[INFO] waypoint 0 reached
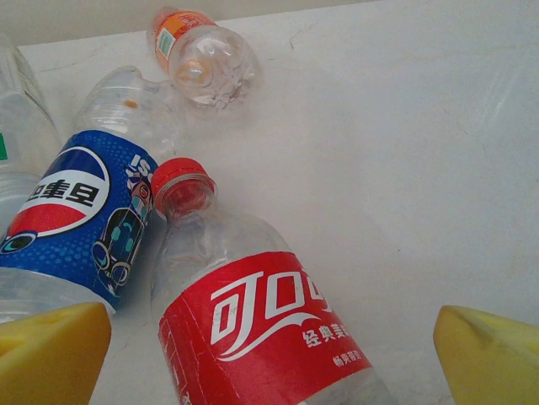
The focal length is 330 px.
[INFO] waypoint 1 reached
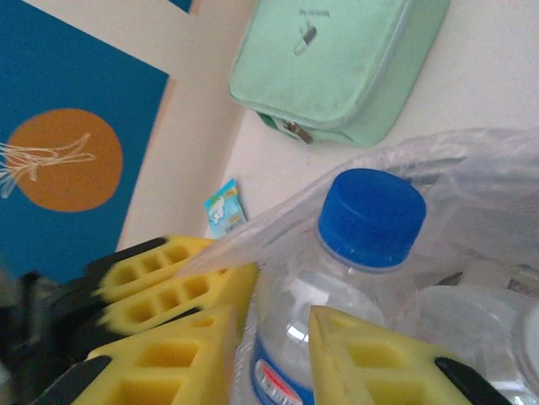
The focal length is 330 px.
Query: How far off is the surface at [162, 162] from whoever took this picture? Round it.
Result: 0.60 meters.
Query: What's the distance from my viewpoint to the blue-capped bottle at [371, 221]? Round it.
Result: 0.09 meters.
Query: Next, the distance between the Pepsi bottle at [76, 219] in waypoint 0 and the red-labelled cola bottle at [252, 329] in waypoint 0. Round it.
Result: 0.09 meters.
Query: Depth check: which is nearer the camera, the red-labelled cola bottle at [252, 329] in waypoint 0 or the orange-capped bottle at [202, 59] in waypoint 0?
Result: The red-labelled cola bottle.
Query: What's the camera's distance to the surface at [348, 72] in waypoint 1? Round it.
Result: 0.37 meters.
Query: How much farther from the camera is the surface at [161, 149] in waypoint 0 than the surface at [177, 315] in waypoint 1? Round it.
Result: 0.06 meters.
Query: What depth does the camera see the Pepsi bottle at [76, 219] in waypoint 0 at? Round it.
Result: 0.13 meters.
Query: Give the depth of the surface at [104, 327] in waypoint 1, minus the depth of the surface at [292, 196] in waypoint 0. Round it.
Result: -0.07 meters.
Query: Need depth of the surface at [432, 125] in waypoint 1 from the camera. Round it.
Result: 0.38 meters.
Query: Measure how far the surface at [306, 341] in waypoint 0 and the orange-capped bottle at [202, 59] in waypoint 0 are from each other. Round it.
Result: 0.19 meters.
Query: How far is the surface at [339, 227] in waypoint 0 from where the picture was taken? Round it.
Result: 0.18 meters.
